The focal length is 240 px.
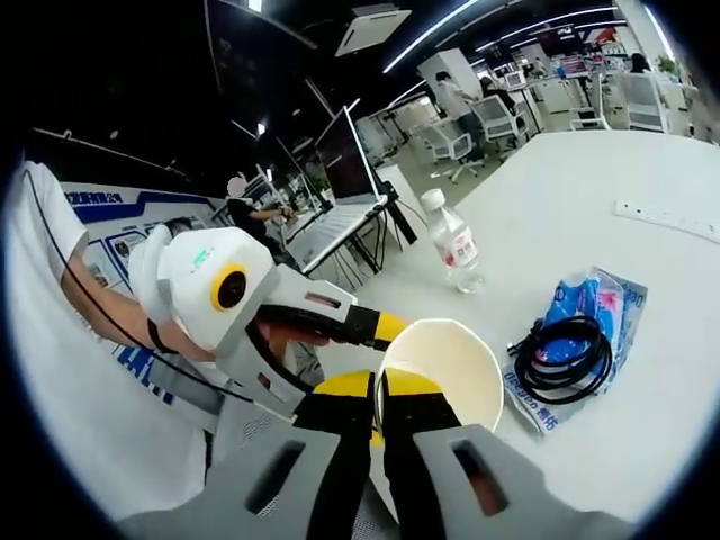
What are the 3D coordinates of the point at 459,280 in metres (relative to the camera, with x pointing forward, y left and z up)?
(0.360, -0.140, -0.028)

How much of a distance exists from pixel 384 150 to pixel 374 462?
5.82m

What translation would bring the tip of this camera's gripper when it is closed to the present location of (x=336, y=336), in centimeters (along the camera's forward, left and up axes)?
(4.6, 3.8, -0.1)

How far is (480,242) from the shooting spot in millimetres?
456

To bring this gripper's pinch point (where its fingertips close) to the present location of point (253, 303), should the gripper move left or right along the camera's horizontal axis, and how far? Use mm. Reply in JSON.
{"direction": "left", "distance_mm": 86}

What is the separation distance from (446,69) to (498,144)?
7.873 feet

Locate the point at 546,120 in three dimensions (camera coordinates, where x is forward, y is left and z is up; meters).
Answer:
(3.013, -3.364, 2.733)

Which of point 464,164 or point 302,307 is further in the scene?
point 464,164

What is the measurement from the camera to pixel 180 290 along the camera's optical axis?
0.09m

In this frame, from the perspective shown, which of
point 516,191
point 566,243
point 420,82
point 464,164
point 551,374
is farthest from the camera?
point 420,82

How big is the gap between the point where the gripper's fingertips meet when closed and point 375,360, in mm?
265

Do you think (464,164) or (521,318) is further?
(464,164)

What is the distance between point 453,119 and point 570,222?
10.553 feet

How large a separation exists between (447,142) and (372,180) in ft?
8.80

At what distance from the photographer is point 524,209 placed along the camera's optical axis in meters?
0.44

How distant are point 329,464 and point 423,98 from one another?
5886 mm

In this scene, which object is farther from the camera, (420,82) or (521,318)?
(420,82)

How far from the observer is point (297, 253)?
0.66 m

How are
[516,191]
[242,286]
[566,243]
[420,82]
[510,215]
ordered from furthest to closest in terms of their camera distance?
[420,82] > [516,191] > [510,215] > [566,243] > [242,286]

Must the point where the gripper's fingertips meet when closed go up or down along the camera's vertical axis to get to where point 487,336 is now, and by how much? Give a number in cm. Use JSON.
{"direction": "down", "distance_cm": 4.5}

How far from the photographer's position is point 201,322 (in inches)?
3.85

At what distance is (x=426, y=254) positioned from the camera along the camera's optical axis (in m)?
0.55

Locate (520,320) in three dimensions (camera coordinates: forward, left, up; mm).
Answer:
(270, -202, -78)

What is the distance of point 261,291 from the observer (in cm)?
14.2

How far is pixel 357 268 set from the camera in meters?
1.93

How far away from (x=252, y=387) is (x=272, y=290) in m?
0.07

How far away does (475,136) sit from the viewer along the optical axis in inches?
101.56
